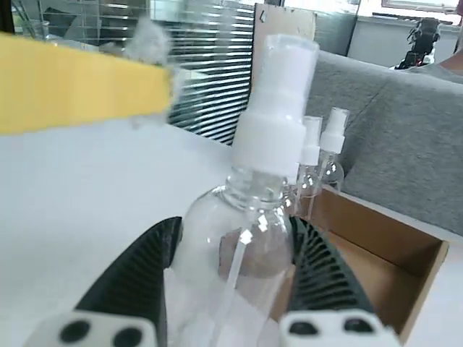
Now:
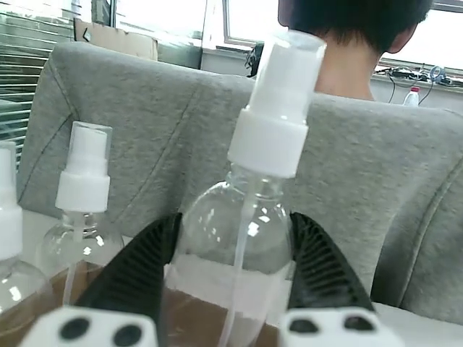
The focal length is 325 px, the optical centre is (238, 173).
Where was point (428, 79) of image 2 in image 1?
out of view
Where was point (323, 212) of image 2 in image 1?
out of view
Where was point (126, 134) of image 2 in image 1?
[327, 110]
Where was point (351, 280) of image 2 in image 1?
on the gripper
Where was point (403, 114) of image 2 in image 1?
out of view
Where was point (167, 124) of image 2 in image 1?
[358, 105]
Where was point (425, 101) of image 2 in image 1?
out of view
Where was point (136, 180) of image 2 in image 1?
hidden
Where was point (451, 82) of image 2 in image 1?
out of view
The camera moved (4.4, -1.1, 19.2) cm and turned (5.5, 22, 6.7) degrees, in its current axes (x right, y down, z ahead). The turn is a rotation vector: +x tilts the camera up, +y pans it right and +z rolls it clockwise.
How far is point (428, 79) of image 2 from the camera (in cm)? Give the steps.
In image 1: out of view, so can't triangulate
Estimated depth ≈ 215.5 cm
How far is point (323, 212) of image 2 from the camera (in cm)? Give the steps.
In image 1: out of view, so can't triangulate
Estimated depth ≈ 28.4 cm
